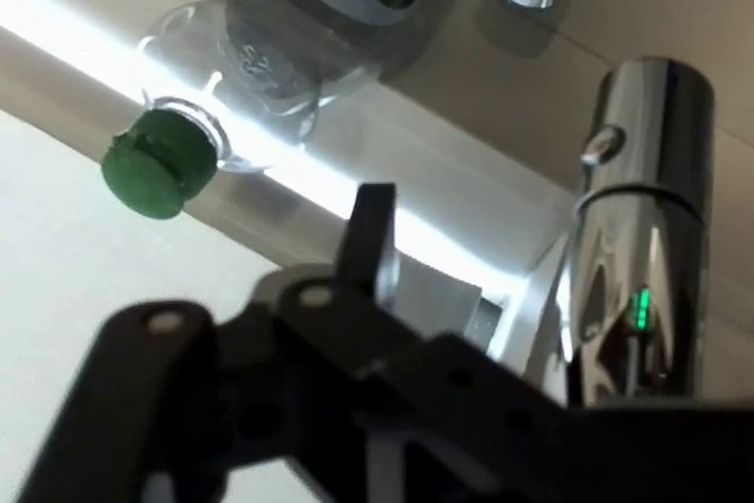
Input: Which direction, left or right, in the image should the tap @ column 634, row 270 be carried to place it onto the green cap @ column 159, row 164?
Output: left
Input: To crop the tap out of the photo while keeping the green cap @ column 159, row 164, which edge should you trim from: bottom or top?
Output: bottom
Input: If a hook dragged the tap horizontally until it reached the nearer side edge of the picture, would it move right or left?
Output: right
